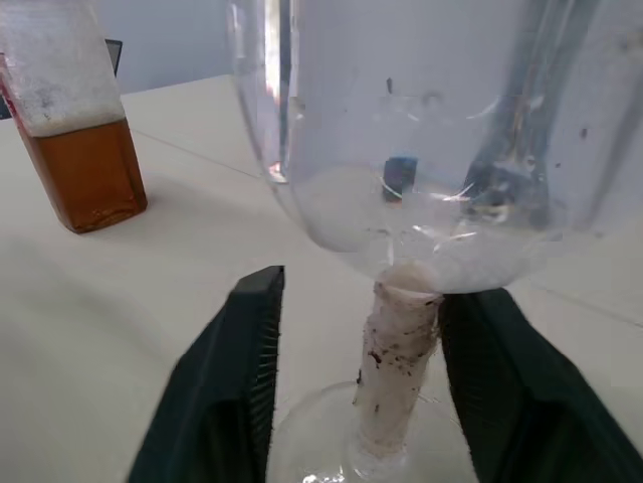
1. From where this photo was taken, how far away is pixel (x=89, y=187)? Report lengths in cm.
Looks like 25.9 centimeters.
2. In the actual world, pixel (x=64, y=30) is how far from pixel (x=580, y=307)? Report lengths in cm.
Around 31.8 centimeters.
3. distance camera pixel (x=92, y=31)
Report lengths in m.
Somewhere near 0.238 meters.
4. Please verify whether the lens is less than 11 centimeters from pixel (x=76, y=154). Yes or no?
no
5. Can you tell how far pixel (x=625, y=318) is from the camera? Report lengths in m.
Approximately 0.179 meters.
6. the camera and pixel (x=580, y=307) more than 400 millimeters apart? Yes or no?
no
